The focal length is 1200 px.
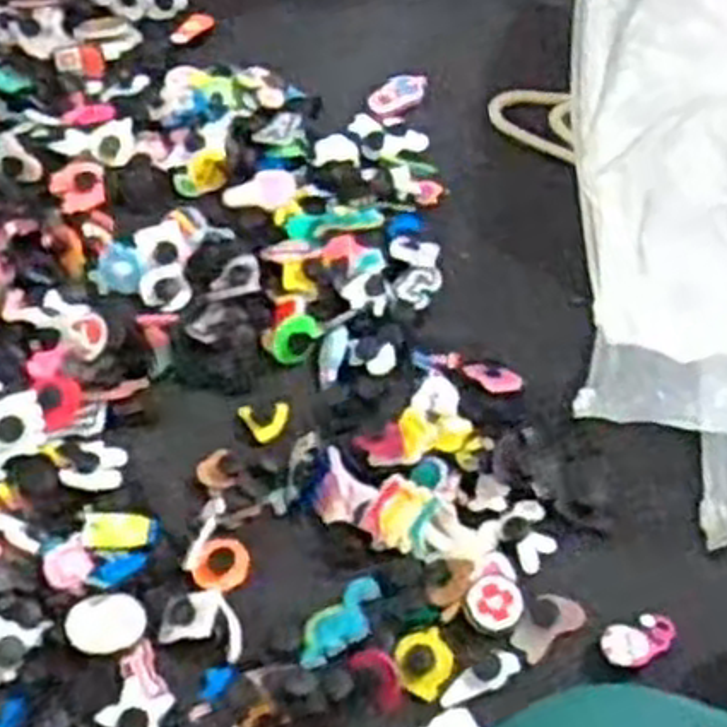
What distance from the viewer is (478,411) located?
533 millimetres

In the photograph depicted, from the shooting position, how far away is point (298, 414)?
54.7 cm

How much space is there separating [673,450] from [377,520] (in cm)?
12.9

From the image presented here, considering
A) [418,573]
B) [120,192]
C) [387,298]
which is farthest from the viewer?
[120,192]

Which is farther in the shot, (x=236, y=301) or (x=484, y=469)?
(x=236, y=301)

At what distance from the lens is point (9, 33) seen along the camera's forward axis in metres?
0.701

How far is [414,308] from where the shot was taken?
572mm

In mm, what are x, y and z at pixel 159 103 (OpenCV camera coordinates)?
(-109, -142, 669)

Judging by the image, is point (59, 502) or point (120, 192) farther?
point (120, 192)

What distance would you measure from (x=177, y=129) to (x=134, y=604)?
274mm

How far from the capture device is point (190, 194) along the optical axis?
631 millimetres

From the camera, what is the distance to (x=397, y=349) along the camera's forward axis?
558 mm

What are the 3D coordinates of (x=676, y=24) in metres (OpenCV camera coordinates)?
(0.127, -0.139, 0.474)

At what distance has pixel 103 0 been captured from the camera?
2.405 feet

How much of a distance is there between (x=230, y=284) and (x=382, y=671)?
0.682 feet

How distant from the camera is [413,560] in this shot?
0.499 m

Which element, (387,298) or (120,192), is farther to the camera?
(120,192)

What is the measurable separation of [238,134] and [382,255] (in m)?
0.112

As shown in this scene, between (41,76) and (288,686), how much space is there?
0.381m

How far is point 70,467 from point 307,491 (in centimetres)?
10.0

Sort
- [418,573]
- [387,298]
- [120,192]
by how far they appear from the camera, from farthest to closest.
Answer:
[120,192]
[387,298]
[418,573]

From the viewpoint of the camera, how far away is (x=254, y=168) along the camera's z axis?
627 millimetres

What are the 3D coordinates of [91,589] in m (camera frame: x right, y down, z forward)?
(-0.103, 0.086, 0.493)
